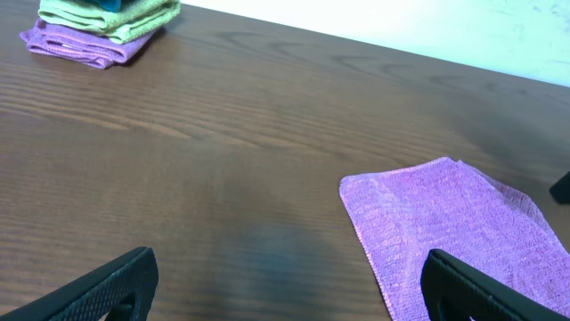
Operator: camera to the spot at pixel <349, 266> distance pls
Use cm. Digits only.
Robot: 24.8
Operator: The spot at pixel <476, 82> — depth (cm)? Digits only.
Robot: 58.4
Operator: Is the spot at pixel <512, 172> in front of the spot at pixel <543, 124>, as seen from the camera? Return a boolean.
Robot: True
Operator: What is the depth value of the spot at pixel <459, 97> (cm)? Digits only.
Robot: 51.8
Operator: From the camera's point of view, is the spot at pixel <103, 204> or the spot at pixel <435, 277> farther away?
Robot: spot at pixel <103, 204>
